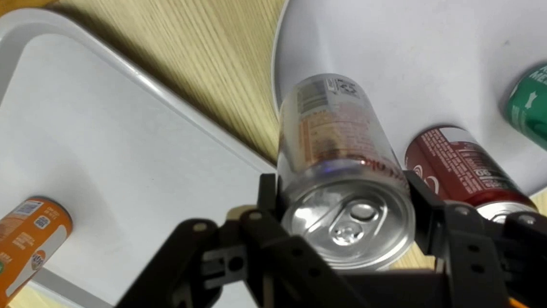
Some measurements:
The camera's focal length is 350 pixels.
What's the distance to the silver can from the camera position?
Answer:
It's roughly 15.7 centimetres from the lens.
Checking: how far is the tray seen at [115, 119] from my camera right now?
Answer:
The camera is 31.4 centimetres from the tray seen at [115, 119].
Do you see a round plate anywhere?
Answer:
Yes.
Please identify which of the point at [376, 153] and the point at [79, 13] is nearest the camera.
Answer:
That would be the point at [376, 153].
